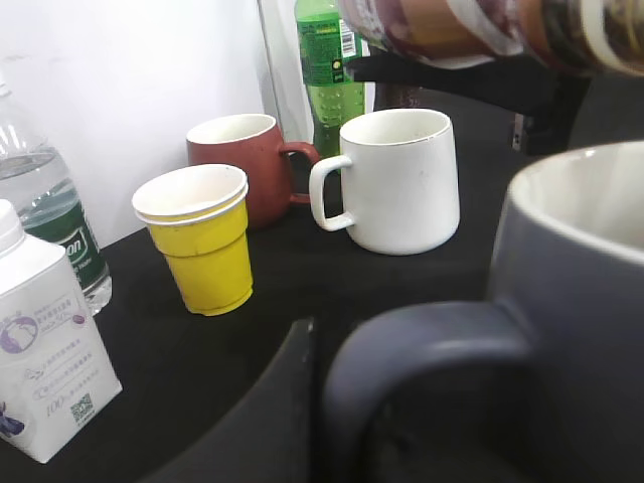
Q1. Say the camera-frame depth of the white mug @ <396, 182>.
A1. 33.3 centimetres

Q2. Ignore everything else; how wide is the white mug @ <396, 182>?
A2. 10.9 centimetres

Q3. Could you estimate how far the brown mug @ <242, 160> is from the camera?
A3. 39.4 centimetres

